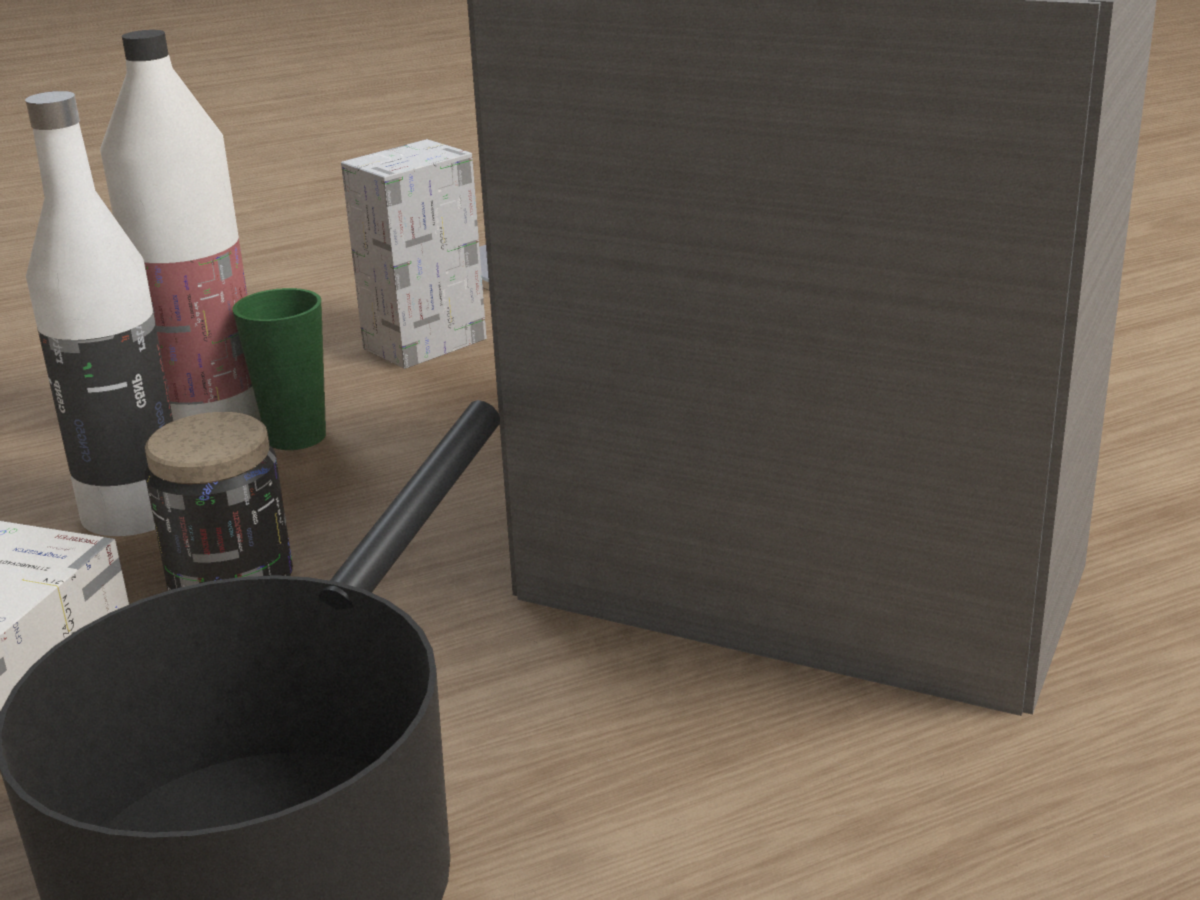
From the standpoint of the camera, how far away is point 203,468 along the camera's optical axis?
3.044 feet

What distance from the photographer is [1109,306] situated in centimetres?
86.2

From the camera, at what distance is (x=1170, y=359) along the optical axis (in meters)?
1.265

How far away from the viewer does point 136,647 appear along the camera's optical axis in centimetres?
78.2

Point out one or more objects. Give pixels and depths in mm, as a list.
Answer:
- bottle [94,330]: 1000 mm
- pot [245,734]: 831 mm

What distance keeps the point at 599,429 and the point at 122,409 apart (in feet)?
1.156

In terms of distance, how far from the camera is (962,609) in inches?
32.93

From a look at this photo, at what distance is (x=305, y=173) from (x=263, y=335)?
764 mm

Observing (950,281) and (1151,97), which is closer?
(950,281)

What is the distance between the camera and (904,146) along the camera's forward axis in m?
0.738

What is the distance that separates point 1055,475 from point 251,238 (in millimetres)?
1072

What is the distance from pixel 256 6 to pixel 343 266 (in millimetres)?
1455

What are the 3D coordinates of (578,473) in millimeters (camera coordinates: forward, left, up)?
(911, 13, -14)

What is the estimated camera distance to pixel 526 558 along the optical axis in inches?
37.71

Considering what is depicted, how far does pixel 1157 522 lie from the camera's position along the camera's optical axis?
103.1cm

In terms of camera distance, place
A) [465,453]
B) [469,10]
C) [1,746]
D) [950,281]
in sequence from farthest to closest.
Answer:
1. [465,453]
2. [469,10]
3. [950,281]
4. [1,746]

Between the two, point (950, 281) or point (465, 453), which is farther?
point (465, 453)

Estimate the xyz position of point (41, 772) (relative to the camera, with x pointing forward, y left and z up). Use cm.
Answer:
(73.3, 27.0, -15.6)
